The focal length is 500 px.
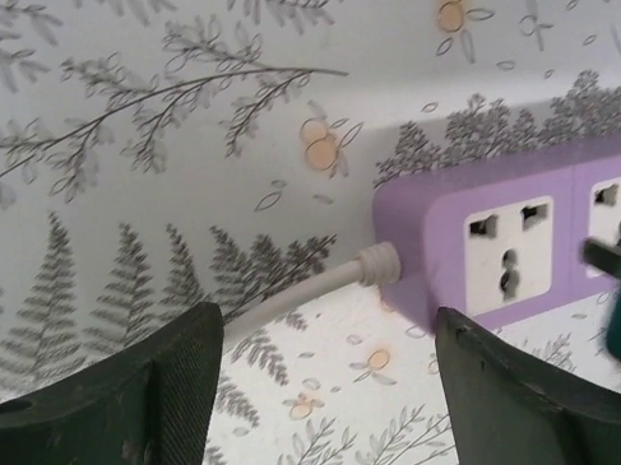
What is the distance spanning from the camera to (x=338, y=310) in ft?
0.57

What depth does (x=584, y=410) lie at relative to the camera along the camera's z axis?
0.07 m

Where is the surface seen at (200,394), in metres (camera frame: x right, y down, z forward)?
(-0.027, 0.040, 0.122)

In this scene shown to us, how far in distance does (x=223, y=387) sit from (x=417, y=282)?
0.240 feet

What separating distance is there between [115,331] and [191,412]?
4.8 centimetres

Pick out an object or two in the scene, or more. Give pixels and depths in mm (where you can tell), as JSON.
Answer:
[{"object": "purple socket strip", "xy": [430, 218], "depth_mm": 141}, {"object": "white cable", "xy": [304, 296]}]

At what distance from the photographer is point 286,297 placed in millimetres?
159

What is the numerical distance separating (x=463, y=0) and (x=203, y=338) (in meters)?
0.13

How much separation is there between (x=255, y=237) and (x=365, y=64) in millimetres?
64

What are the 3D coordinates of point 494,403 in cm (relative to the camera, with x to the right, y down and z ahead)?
(3.5, 3.3, 9.3)

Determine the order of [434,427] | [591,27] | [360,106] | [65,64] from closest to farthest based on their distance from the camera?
[65,64], [360,106], [591,27], [434,427]

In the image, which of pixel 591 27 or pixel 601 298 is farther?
pixel 601 298

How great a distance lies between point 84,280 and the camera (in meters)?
0.14

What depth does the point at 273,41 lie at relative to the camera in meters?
0.14

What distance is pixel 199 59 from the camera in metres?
0.14

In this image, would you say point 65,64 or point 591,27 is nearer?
point 65,64

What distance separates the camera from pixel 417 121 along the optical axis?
0.546ft

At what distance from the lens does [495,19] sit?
0.17 meters
